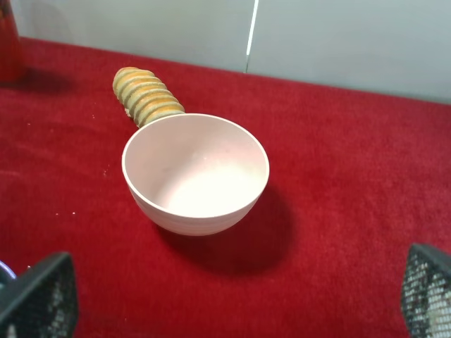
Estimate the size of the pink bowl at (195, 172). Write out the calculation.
Actual size ≈ 14.3 cm
Edge pixels: (136, 201), (258, 141)
Size in pixels = √((258 − 136)² + (201 − 141)²) = 136 px
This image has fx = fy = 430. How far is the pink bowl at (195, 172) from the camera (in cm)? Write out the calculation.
Distance from the camera = focal length × actual size / size in pixels = 430 × 14.3 / 136 = 45.2 cm
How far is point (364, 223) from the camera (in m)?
0.49
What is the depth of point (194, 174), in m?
0.50
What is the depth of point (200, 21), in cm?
64.2
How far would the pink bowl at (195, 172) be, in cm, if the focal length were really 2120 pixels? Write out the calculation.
Distance from the camera = focal length × actual size / size in pixels = 2120 × 14.3 / 136 = 222.9 cm
